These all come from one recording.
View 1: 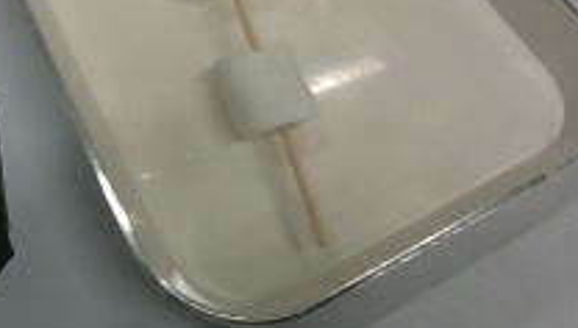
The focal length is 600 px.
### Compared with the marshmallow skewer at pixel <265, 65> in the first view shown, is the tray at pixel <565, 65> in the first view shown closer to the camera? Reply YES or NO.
NO

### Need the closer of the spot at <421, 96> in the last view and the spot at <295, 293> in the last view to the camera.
The spot at <295, 293> in the last view

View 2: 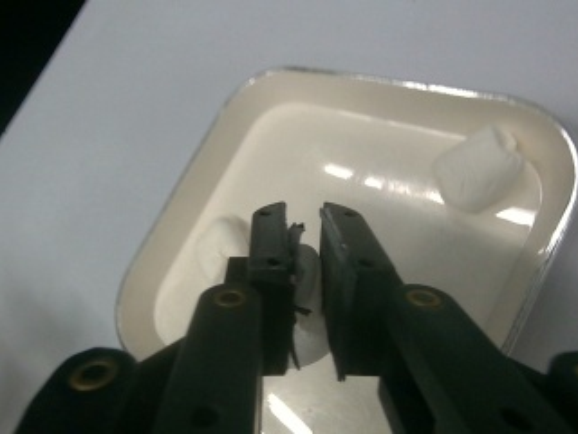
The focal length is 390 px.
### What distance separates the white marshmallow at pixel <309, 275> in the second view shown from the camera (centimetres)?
9.9 centimeters

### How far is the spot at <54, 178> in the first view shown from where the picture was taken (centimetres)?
16.0 centimeters

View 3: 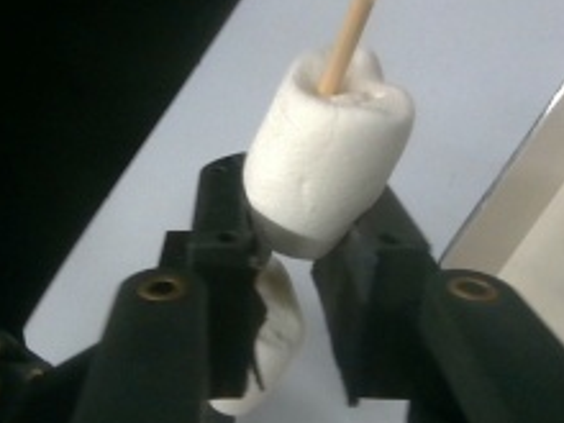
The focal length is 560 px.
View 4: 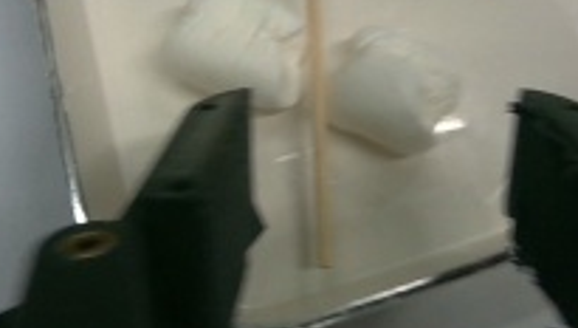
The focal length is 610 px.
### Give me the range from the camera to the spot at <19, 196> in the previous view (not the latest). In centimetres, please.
92.7 centimeters

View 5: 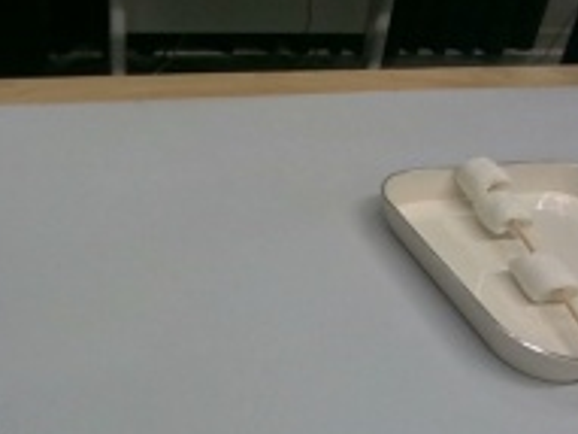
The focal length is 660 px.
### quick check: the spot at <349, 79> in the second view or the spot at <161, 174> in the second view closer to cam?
The spot at <349, 79> in the second view

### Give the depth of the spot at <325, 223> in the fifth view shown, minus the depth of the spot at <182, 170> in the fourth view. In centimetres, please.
26.9 centimeters

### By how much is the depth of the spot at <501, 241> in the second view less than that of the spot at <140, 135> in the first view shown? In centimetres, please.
3.4 centimeters

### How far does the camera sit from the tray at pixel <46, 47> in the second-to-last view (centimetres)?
11.1 centimeters

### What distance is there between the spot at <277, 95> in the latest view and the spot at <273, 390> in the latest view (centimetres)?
28.1 centimeters

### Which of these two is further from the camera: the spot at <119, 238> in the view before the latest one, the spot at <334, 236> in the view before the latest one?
The spot at <334, 236> in the view before the latest one

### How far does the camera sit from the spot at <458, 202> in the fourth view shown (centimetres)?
13.0 centimeters

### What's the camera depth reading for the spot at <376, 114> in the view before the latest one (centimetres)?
12.5 centimeters

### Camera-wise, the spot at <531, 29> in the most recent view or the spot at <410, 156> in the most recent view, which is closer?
The spot at <410, 156> in the most recent view

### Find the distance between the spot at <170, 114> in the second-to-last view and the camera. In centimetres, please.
12.8 centimeters

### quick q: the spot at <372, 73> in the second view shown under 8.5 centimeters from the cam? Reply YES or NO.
NO

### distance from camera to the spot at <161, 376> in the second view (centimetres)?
6.0 centimeters

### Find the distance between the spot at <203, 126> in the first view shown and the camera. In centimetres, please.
17.1 centimeters

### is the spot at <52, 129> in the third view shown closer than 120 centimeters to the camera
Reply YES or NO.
YES

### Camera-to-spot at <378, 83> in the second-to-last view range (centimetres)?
12.4 centimeters

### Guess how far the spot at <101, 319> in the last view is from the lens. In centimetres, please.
26.0 centimeters

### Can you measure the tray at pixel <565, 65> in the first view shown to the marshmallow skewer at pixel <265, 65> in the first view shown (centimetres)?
9.8 centimeters

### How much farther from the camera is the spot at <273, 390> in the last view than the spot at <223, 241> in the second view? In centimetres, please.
7.6 centimeters

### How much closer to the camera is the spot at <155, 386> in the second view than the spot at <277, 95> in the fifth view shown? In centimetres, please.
42.1 centimeters

